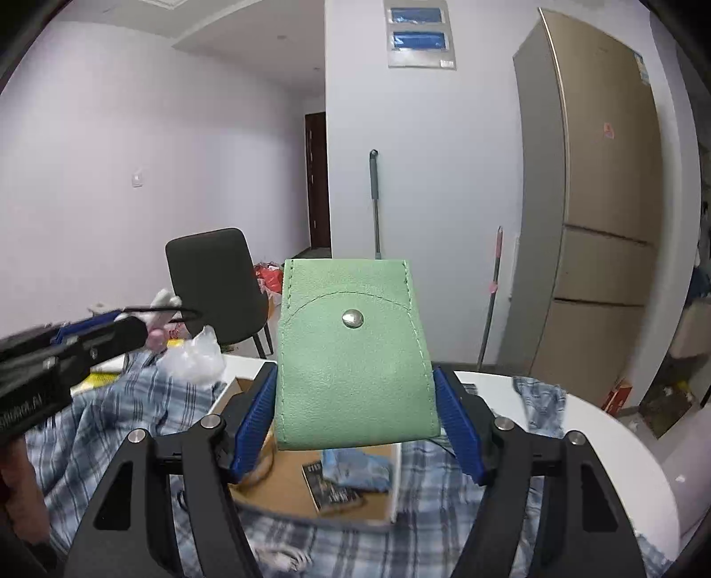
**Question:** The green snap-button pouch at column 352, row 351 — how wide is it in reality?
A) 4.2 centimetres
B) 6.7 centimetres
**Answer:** B)

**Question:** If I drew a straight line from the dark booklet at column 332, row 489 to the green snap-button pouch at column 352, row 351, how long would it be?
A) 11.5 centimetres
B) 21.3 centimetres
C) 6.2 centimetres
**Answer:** B)

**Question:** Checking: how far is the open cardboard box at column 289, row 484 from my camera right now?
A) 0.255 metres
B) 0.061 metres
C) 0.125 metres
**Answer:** A)

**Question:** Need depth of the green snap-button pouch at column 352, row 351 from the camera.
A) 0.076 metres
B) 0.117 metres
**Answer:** B)

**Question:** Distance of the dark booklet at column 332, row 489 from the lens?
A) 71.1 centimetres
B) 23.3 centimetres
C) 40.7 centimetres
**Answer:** B)

